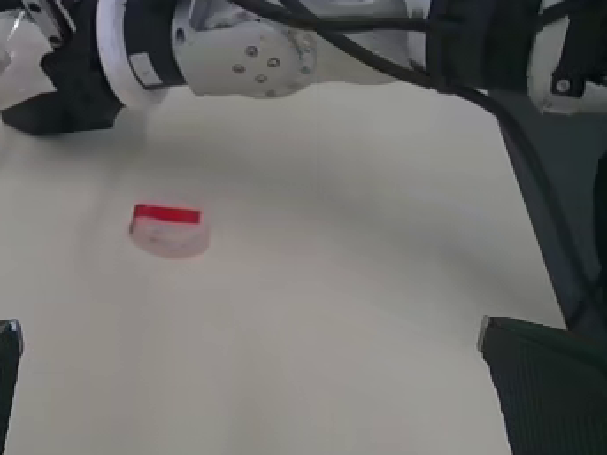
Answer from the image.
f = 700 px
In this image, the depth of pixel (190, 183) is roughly 39.5 cm.
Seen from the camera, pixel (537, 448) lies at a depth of 9.0 cm.
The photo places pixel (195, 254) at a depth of 34.8 cm.
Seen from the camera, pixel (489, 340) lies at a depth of 10.8 cm.
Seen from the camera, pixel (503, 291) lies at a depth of 36.7 cm.
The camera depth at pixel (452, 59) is 30.5 cm.
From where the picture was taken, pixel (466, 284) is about 36.4 cm away.
